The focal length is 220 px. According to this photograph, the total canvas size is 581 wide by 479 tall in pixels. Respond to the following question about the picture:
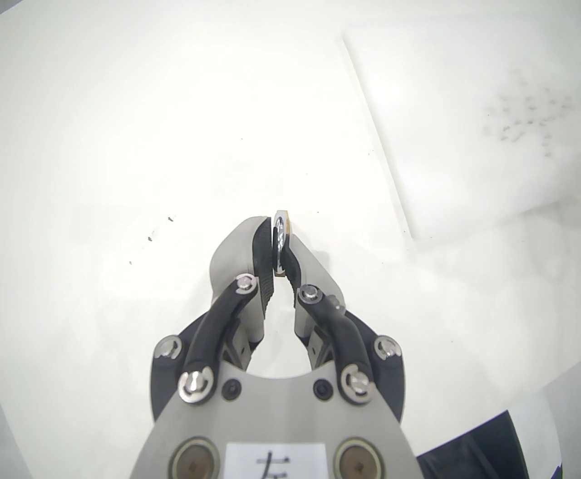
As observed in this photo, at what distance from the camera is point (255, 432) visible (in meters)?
0.050

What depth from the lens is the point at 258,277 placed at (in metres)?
0.098

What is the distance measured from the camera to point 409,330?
173 millimetres

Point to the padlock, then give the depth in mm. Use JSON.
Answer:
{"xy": [283, 218], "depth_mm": 129}

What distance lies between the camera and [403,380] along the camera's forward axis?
0.215 feet

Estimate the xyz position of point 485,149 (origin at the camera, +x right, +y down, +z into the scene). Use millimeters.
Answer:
(179, -80, 179)

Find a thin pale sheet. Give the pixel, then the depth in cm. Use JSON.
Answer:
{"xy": [454, 113], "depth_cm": 18.2}

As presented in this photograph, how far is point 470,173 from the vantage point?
17.8cm

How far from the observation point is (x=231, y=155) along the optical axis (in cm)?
18.6

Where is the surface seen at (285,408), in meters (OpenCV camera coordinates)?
(0.001, 0.044, 0.055)

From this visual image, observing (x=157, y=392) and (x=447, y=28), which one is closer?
(x=157, y=392)

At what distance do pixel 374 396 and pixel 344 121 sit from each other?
19.5 cm

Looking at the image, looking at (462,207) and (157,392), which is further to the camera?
(462,207)

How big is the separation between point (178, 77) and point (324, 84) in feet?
0.442

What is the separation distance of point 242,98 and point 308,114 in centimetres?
6.1

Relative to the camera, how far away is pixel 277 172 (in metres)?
0.184

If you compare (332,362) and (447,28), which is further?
(447,28)

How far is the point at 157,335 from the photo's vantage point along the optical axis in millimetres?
178

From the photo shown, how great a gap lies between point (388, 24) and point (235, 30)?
145 millimetres
